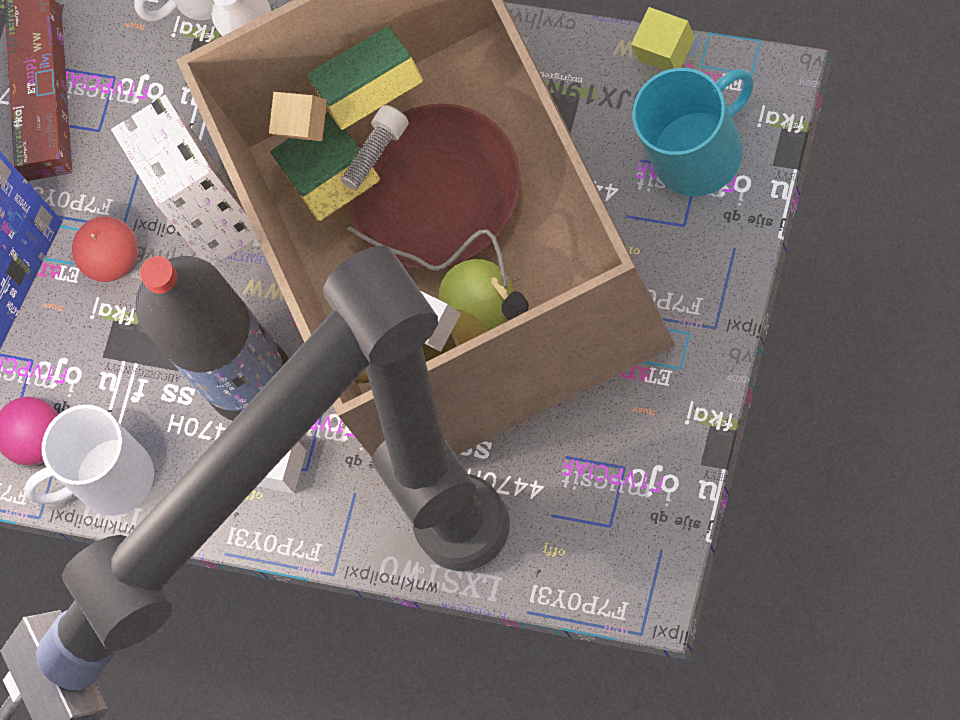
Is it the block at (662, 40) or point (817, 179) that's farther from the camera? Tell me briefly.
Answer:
It's point (817, 179).
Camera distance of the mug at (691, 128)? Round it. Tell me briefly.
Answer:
The depth is 3.8m.
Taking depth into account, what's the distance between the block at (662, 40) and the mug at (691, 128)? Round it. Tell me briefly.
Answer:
They're about 0.1m apart.
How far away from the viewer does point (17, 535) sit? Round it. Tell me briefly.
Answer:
About 4.6m.
